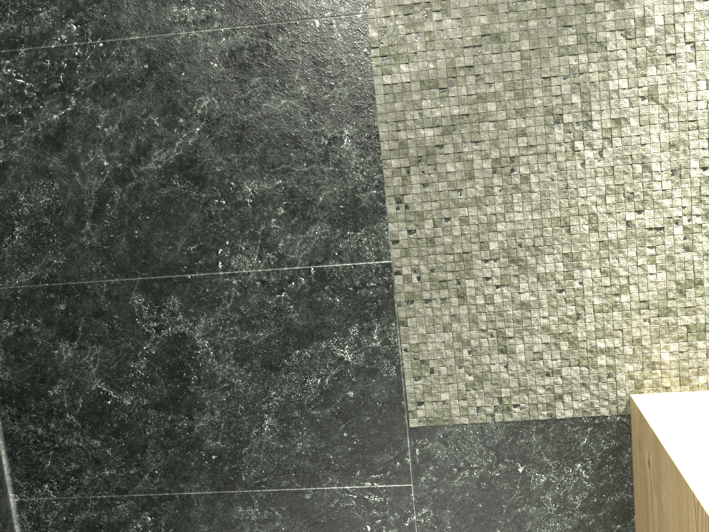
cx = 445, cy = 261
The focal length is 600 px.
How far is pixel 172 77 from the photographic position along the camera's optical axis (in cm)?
138

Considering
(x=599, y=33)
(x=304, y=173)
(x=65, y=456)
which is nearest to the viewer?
(x=599, y=33)

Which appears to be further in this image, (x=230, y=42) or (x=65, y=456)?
(x=65, y=456)

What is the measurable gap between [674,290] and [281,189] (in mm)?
922

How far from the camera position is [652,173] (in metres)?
1.33

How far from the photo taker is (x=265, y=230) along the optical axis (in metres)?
1.41

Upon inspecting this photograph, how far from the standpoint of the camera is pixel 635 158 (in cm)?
132

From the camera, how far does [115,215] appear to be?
4.70 feet

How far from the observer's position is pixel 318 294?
1423 mm

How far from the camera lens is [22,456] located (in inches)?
60.5

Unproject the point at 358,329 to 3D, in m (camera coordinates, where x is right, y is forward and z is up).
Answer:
(-0.21, 1.43, -0.16)

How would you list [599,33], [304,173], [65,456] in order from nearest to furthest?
[599,33]
[304,173]
[65,456]

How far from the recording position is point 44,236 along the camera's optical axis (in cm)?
145

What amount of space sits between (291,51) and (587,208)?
2.46 ft

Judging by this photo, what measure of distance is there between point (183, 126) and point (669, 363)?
4.07ft

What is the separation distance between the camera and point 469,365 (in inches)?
55.8

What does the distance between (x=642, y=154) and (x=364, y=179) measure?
62 centimetres

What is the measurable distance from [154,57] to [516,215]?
0.90 metres

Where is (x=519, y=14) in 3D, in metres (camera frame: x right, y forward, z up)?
(0.16, 1.30, 0.53)

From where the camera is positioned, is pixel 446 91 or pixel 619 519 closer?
pixel 446 91

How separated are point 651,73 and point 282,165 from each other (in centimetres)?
84

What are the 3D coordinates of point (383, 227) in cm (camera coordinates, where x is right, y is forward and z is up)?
(-14, 139, 8)

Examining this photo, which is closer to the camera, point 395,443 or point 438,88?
point 438,88
